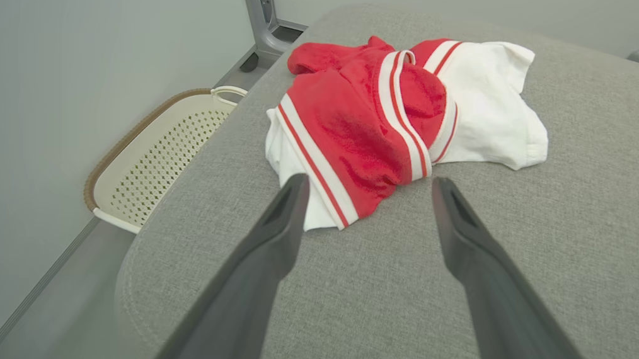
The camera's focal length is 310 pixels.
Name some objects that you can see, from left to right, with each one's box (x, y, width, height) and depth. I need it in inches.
white plastic basket: [84, 86, 162, 148]; 21.3 in
red and white cloth: [266, 37, 282, 194]; 8.5 in

